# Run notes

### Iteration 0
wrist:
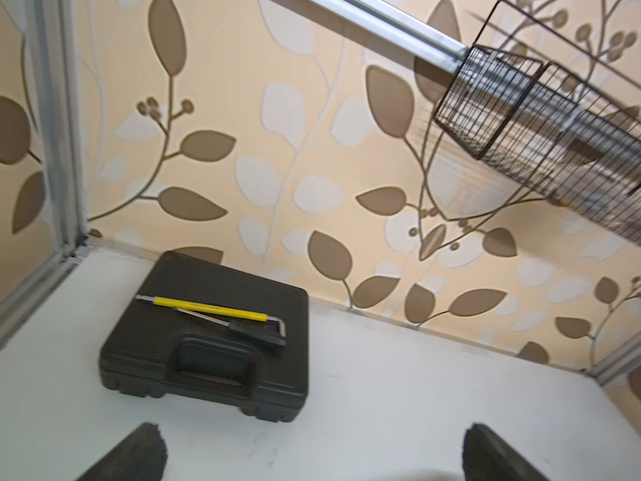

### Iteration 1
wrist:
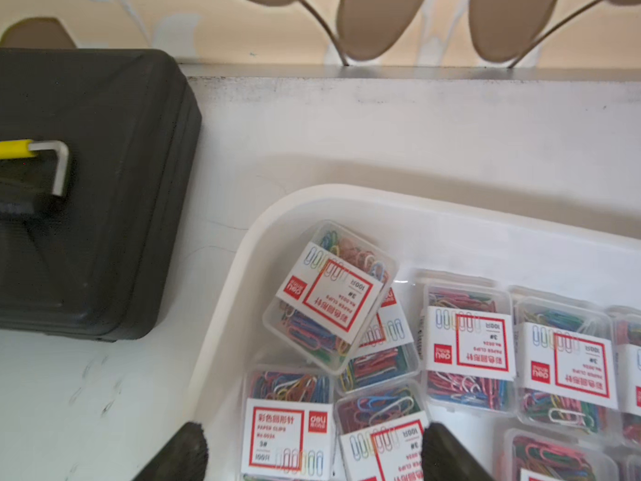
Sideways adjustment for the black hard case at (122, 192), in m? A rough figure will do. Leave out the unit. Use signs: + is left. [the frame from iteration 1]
+0.11

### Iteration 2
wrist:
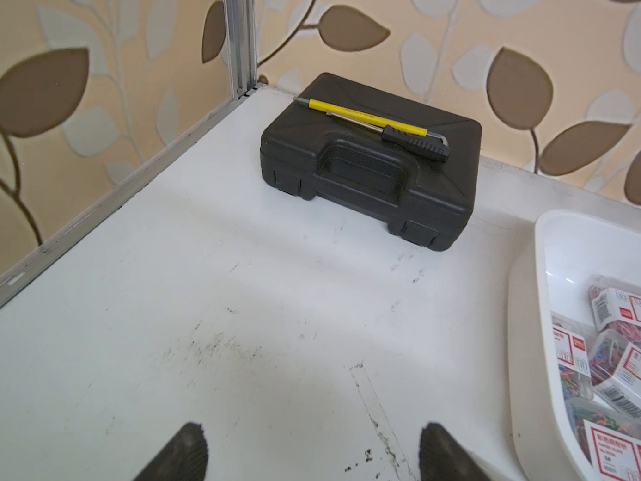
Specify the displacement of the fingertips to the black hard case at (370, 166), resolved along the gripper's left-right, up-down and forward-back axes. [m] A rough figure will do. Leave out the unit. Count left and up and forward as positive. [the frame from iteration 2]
[-0.06, +0.03, +0.29]

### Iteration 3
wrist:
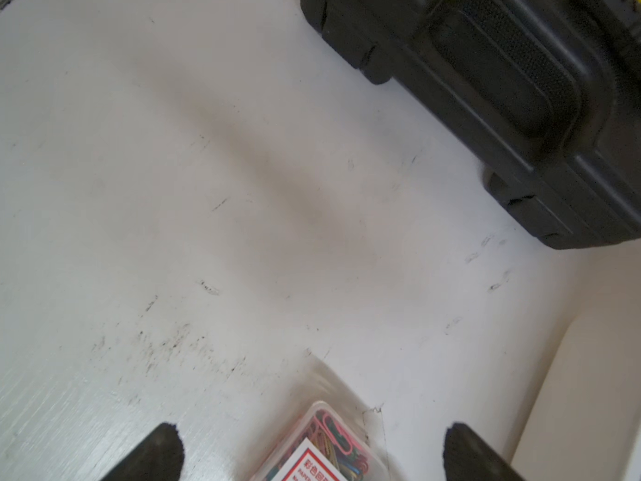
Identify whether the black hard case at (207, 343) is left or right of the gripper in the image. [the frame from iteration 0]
left
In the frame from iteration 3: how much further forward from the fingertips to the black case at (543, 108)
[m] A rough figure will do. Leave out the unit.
0.13
